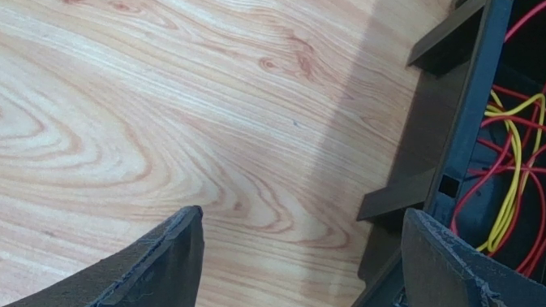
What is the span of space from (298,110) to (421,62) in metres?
0.070

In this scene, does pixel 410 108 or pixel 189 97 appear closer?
pixel 189 97

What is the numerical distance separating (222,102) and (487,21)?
0.409ft

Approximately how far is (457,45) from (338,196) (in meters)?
0.091

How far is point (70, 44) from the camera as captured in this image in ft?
0.817

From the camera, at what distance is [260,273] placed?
0.797 ft

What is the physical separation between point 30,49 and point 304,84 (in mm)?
129

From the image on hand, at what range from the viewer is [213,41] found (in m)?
0.264

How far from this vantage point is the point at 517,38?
0.894ft

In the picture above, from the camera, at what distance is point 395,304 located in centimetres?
20.7

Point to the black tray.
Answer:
(443, 129)

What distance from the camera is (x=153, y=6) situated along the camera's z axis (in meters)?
0.262

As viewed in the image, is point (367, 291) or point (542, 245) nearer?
point (367, 291)

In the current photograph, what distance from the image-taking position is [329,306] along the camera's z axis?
0.246m

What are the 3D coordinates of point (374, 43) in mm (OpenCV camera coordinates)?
(55, -60, 283)

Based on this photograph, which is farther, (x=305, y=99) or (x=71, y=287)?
(x=305, y=99)

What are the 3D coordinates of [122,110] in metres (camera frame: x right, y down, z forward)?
(-0.069, -0.020, 0.247)

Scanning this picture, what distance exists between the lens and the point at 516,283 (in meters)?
0.091
